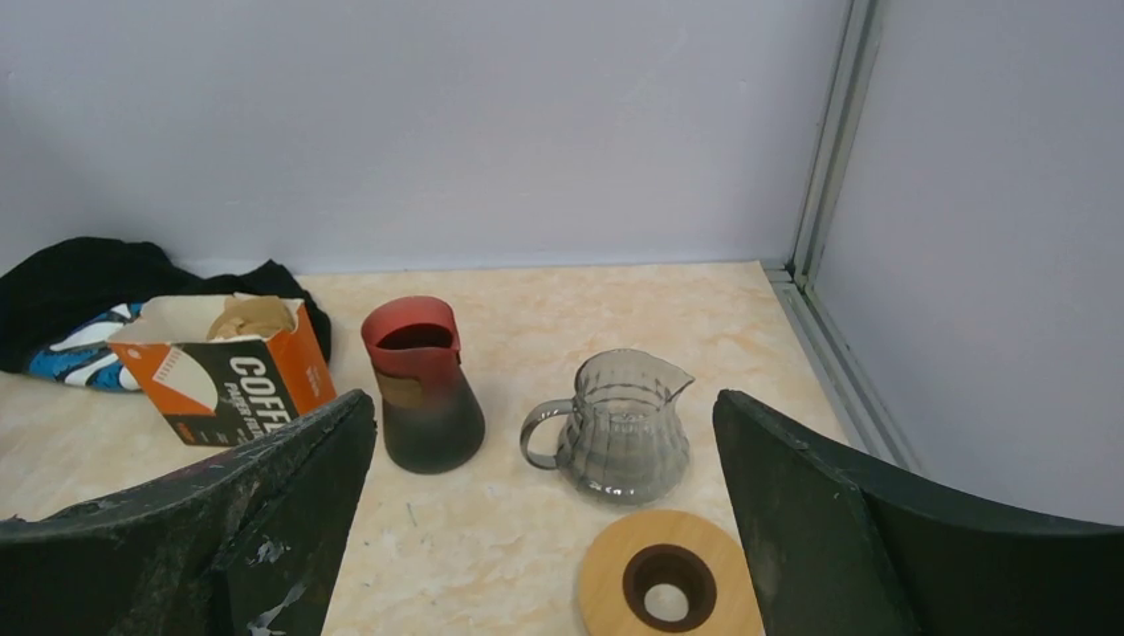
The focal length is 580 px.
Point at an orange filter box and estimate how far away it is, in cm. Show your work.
Pixel: (228, 387)
Endpoints: (143, 390), (312, 330)
Span in the image = sqrt((312 - 143)^2 + (390 - 330)^2) = 179 px
Actual span: about 15.2 cm
Distance = focal length * actual span / span in the image = 580 * 15.2 / 179 = 49.3 cm
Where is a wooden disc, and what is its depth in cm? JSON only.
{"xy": [662, 546], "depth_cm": 40.0}
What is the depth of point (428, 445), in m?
0.474
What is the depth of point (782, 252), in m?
0.767
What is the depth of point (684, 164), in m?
0.699
